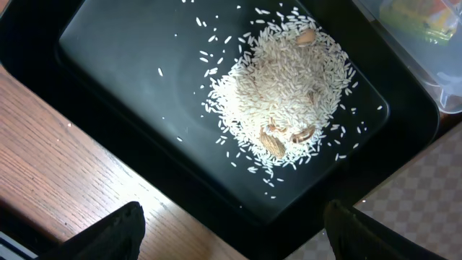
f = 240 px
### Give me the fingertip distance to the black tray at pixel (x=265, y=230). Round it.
The distance from the fingertips to the black tray at pixel (x=265, y=230) is 16 cm.

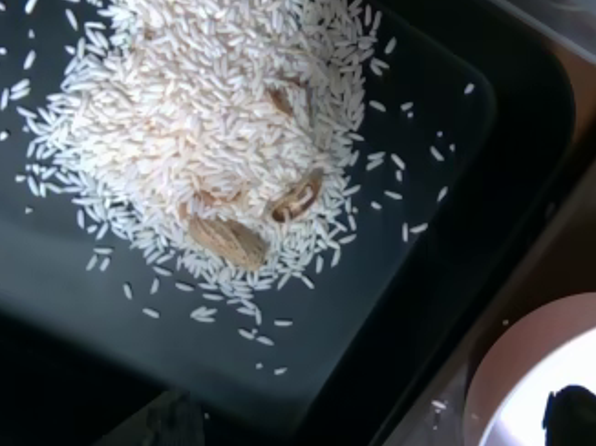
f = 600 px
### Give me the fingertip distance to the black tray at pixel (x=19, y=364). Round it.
The distance from the fingertips to the black tray at pixel (x=19, y=364) is 16 cm.

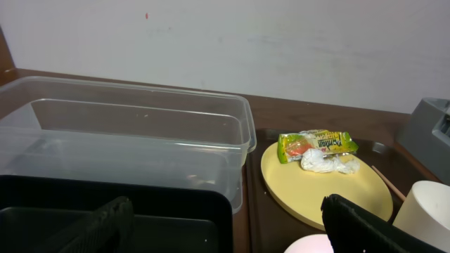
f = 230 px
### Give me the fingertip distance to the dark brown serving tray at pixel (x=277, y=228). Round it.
The distance from the fingertips to the dark brown serving tray at pixel (x=277, y=228) is 21 cm.

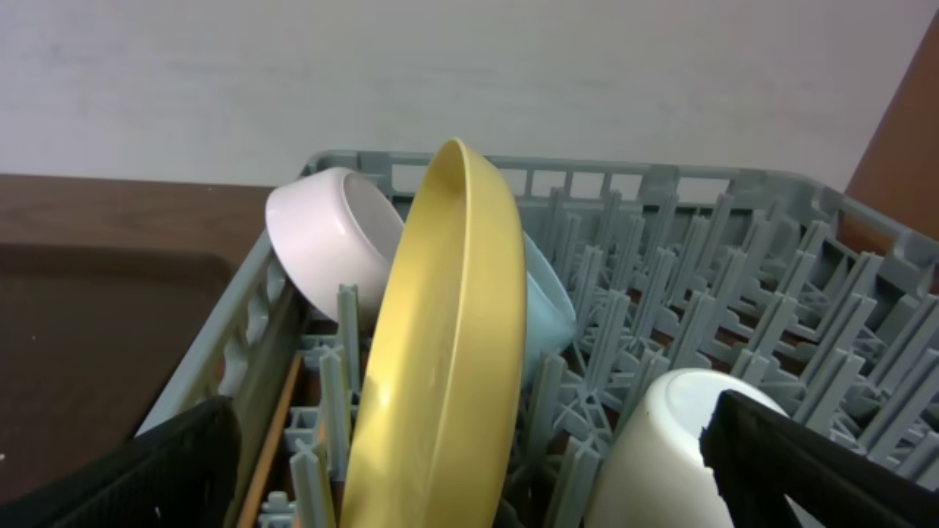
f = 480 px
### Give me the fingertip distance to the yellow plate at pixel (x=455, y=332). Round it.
The distance from the fingertips to the yellow plate at pixel (x=455, y=332) is 2 cm.

